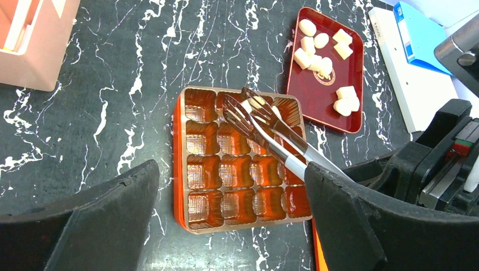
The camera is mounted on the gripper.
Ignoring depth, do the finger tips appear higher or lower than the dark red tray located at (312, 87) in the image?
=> In the image, the finger tips appear lower than the dark red tray located at (312, 87).
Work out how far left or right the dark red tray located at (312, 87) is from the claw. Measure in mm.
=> About 149 millimetres to the right.
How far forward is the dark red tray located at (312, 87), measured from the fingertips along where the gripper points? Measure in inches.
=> 11.4 inches along the approach axis.
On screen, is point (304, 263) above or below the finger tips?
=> In the image, point (304, 263) is below the finger tips.
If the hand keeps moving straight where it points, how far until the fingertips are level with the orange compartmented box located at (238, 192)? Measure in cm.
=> The orange compartmented box located at (238, 192): 7.5 centimetres.
